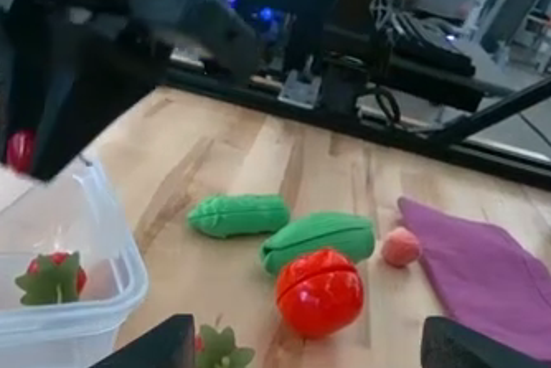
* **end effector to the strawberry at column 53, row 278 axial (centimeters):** 16
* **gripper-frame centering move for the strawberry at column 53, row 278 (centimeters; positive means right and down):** (-12, 6)
